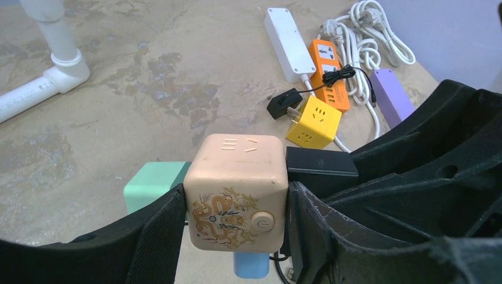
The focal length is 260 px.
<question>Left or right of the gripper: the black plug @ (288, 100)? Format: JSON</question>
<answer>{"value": "right"}</answer>
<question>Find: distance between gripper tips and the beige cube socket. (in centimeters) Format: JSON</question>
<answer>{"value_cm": 1.8}</answer>
